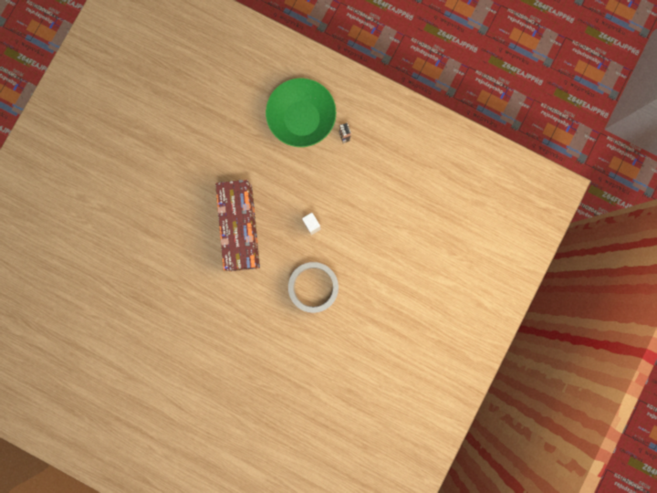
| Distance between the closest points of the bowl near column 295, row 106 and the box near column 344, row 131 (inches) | 0.5 |
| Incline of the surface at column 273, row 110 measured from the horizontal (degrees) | 50 |
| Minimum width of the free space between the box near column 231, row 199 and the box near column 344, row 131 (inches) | 8.0 |
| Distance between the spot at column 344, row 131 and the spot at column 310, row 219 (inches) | 7.2 |
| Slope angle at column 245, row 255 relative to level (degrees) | 0 |
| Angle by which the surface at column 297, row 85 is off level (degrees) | 51 |
